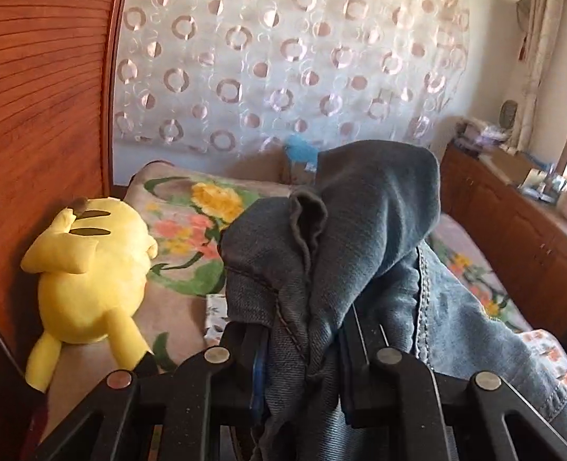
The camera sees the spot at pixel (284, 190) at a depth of 135.3 cm.
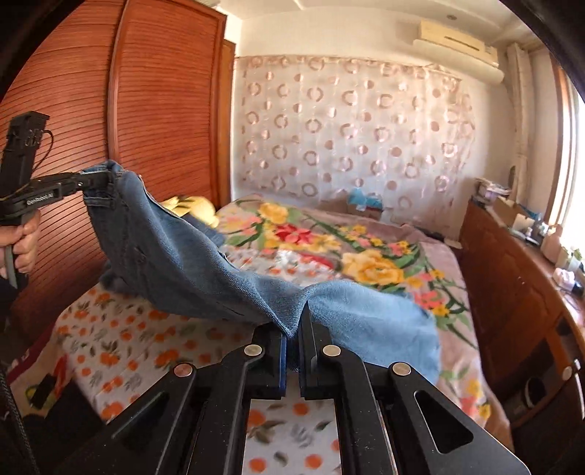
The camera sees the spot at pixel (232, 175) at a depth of 234.7 cm.
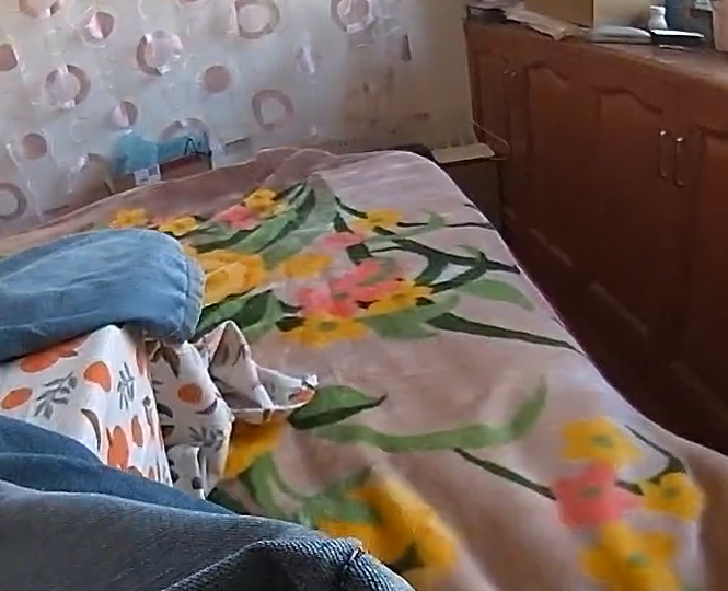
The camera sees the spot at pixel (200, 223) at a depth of 128.2 cm.
